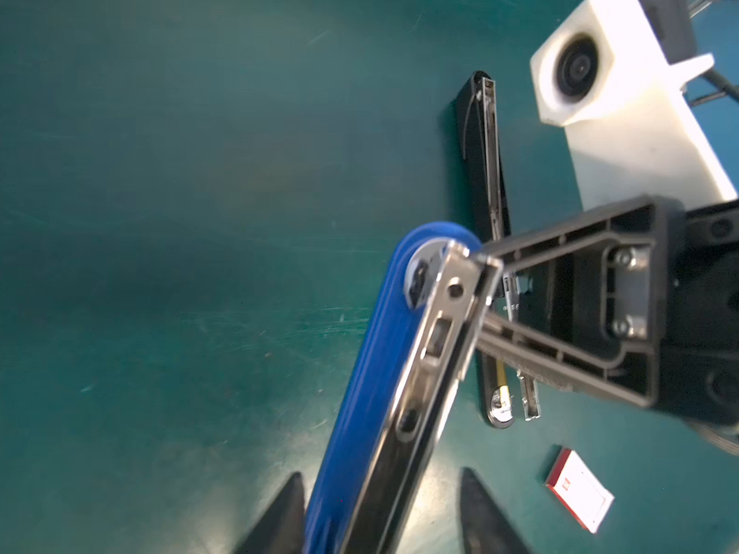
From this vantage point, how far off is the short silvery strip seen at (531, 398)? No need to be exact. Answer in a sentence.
The camera's distance to the short silvery strip seen at (531, 398) comes out to 26 cm.

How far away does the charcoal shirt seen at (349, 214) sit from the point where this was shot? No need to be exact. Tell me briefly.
The camera can't see the charcoal shirt from here.

